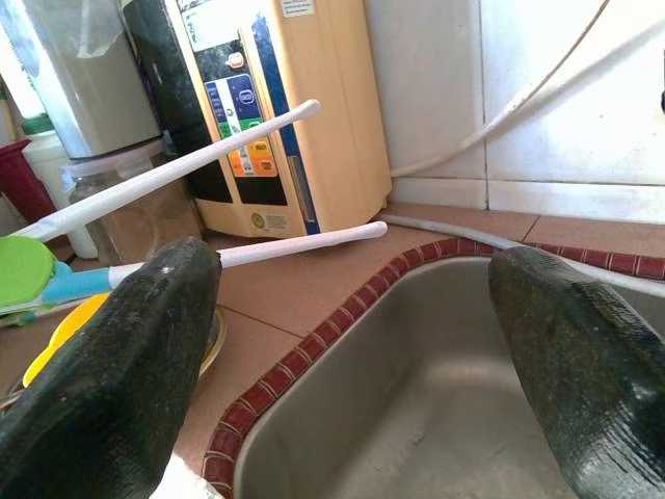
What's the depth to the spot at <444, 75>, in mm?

~434 millimeters

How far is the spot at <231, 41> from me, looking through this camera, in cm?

~36.8 centimeters

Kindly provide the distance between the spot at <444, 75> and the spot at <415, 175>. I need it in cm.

~11.9 centimeters

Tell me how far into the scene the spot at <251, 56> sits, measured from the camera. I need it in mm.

~363 millimeters

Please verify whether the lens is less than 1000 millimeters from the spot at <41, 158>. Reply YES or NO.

YES

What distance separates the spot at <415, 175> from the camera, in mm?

~507 millimeters

